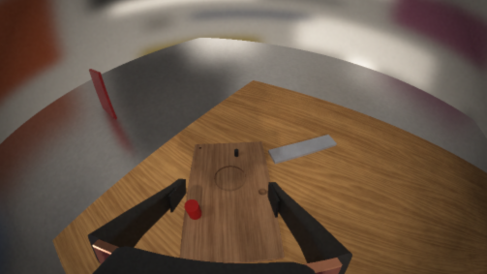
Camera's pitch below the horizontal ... 41°
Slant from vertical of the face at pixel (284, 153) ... 89°
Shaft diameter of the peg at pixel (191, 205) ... 1.6 cm
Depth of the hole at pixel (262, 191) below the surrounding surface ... 0.5 cm
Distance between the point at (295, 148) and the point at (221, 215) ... 15.7 cm
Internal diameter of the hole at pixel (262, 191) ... 1.1 cm
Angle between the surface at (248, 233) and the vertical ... 90°
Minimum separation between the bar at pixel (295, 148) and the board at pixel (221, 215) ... 0.7 cm
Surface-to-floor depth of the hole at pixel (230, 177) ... 0.3 cm
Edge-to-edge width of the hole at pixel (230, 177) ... 4.2 cm
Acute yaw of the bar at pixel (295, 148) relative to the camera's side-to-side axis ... 17°
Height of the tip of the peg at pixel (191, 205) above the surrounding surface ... 2.1 cm
